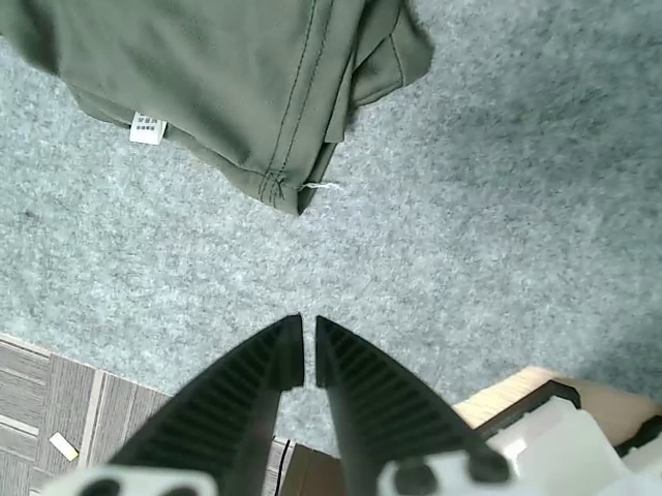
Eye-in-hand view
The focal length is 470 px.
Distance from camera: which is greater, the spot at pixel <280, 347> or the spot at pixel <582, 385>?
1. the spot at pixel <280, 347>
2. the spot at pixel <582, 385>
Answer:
2
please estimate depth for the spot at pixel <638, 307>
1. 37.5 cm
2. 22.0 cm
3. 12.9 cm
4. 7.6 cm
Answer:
2
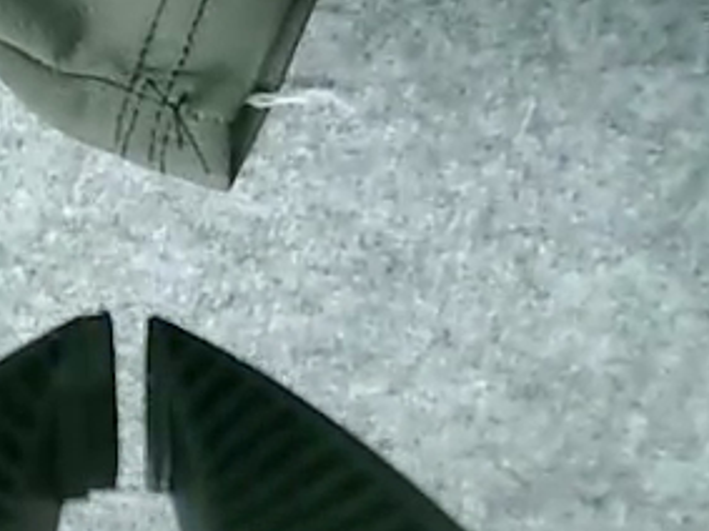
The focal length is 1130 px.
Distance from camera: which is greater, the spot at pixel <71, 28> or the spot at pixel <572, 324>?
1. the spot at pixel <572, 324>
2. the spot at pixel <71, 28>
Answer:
1
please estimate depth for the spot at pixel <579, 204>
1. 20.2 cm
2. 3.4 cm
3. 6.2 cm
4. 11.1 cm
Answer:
1
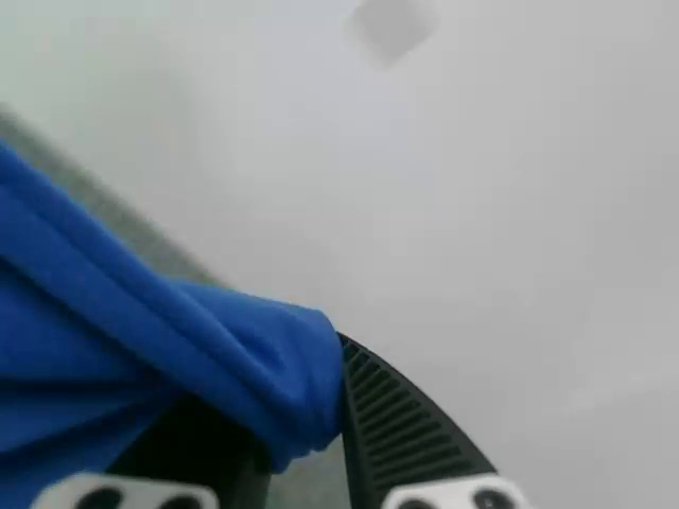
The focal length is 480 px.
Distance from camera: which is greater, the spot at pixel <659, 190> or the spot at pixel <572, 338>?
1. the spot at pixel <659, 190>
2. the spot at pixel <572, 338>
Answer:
2
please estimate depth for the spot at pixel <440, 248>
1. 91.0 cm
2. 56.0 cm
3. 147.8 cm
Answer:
2
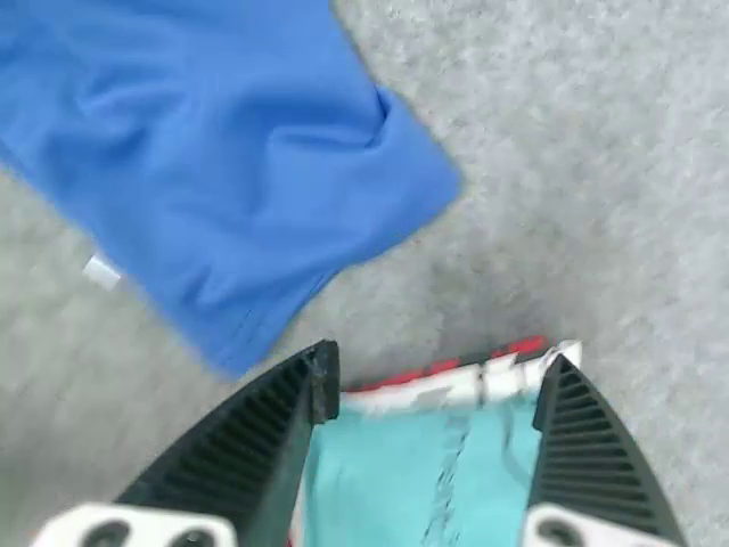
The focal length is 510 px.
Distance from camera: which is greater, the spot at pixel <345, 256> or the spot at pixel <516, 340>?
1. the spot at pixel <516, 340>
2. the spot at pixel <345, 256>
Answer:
1
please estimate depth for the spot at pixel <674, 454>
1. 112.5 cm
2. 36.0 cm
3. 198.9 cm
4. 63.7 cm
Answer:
2
